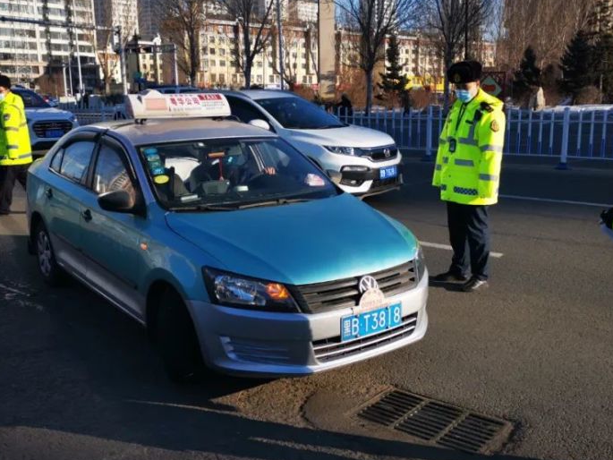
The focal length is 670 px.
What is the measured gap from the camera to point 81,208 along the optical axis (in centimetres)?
549

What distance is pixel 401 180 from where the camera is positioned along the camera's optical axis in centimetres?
1029

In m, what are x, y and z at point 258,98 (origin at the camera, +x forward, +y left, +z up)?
(11.03, 0.79, 2.16)

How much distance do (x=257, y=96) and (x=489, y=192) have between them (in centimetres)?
618

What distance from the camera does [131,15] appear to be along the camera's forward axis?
72894 millimetres

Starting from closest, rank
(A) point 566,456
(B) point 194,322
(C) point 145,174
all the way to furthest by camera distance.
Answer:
(A) point 566,456
(B) point 194,322
(C) point 145,174

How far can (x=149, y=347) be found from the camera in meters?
4.95

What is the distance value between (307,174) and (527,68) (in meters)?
39.7

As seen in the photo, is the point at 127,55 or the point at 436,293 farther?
the point at 127,55

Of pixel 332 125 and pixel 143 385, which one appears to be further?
pixel 332 125

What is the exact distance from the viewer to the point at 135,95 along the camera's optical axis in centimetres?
600

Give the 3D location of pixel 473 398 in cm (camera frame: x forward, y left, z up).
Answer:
(402, -102, -103)

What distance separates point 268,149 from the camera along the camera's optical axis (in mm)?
5418

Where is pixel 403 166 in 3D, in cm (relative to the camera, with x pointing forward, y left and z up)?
(1483, -217, 141)

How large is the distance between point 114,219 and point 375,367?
7.05 feet

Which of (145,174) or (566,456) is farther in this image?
(145,174)

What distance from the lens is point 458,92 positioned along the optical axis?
232 inches

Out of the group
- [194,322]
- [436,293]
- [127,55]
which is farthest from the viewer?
[127,55]

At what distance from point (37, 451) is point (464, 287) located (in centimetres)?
384

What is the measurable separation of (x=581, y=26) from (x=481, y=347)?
45.2m

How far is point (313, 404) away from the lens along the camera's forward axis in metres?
4.02

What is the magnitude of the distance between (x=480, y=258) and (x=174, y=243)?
121 inches

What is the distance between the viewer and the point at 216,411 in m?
3.97
